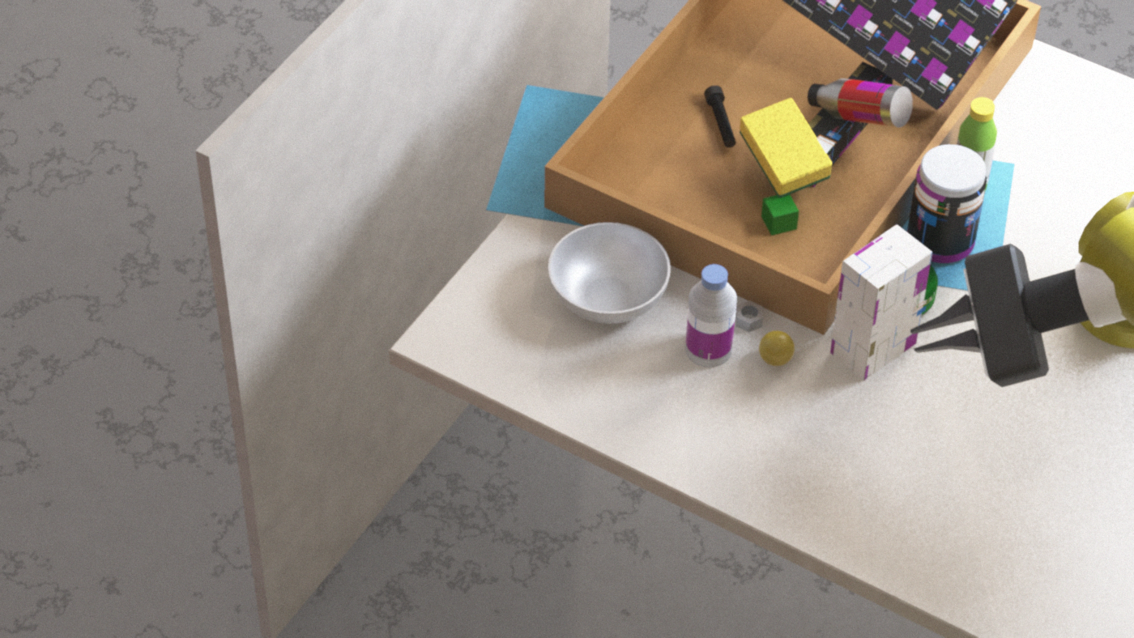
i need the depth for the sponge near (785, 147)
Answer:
The depth of the sponge near (785, 147) is 3.27 m.
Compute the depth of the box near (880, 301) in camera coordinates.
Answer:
Relative to the camera, the box near (880, 301) sits at a depth of 3.03 m.
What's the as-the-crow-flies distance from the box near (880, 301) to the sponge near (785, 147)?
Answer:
Taking depth into account, the box near (880, 301) and the sponge near (785, 147) are 0.32 m apart.
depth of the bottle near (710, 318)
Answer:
The range from the camera to the bottle near (710, 318) is 3.07 m.
